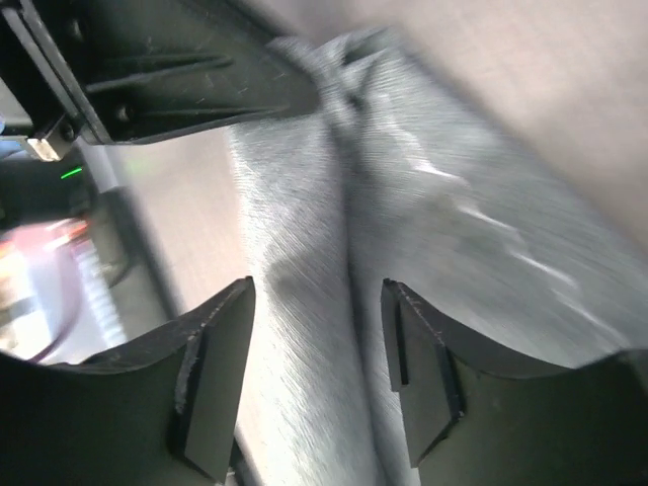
[request] Find which of point (263, 63) and point (620, 179) lies farther from the camera. Answer in a sentence.
[reply] The more distant is point (263, 63).
[request] Which is at a greater distance from the camera, point (227, 275) or point (188, 425)? Answer in a sentence.
[reply] It would be point (227, 275).
[request] Estimate the distance from the camera to point (359, 300). Answer in a sentence.
[reply] It's about 0.185 m away.
[request] Range to point (387, 451)? Answer in a sentence.
[reply] I'd say 0.191 m.
[request] If I'm looking through this camera, how far away is point (207, 185)? Tell me briefly.
[reply] Looks like 0.246 m.
[request] Taking depth into account, what's the distance between point (359, 300) and point (207, 185)? Tell me briefly.
[reply] Around 0.125 m.
